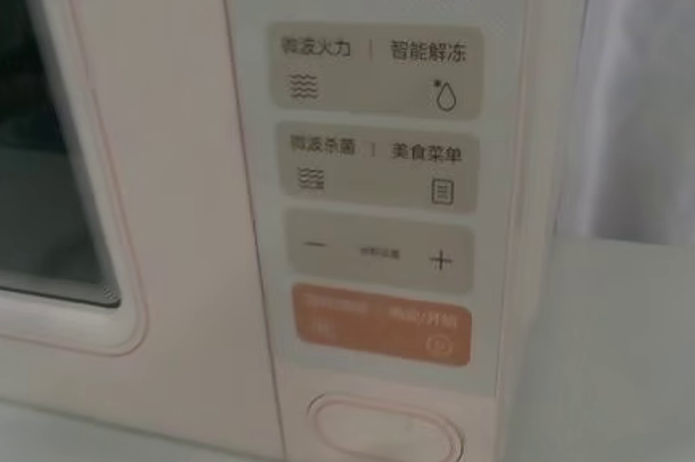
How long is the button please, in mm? About 56 millimeters.
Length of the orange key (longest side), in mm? About 59 millimeters.
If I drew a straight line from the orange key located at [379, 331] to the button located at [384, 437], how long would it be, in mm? About 47 millimeters.
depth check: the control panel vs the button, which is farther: The button.
